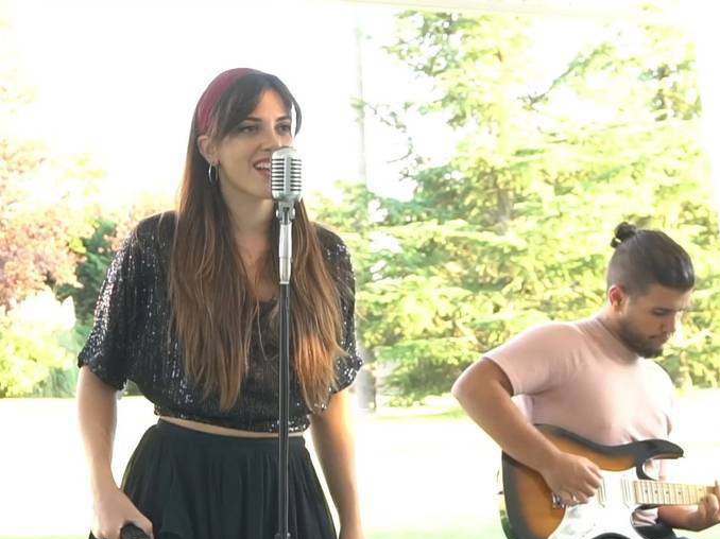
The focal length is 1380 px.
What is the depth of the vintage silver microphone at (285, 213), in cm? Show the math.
Opposite edges: (286, 148), (286, 284)
True span parallel to the image plane ≈ 20.0 cm
Span in the image = 284 - 148 = 136 px
Depth = focal length × true span / span in the image = 1380 × 20.0 / 136 = 202.9 cm
